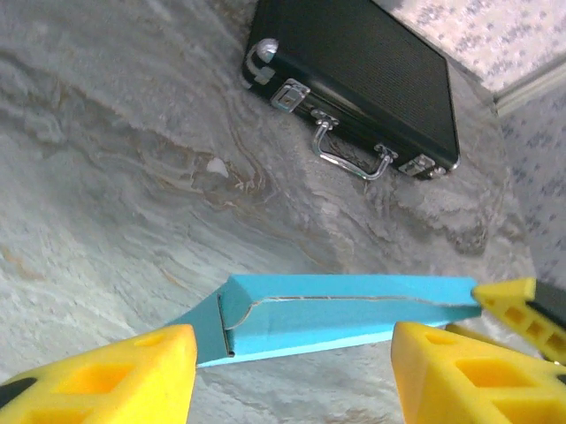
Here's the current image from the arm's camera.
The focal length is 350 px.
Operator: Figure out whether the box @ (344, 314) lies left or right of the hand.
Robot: right
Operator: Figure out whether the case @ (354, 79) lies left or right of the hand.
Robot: right
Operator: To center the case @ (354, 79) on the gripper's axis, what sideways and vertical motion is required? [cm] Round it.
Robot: right: 7, then up: 4
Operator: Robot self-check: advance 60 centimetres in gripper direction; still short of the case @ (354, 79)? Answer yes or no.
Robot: no
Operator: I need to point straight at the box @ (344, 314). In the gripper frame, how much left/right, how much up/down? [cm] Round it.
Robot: right: 3, then down: 5
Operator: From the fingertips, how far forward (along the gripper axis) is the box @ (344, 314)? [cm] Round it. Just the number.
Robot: 7
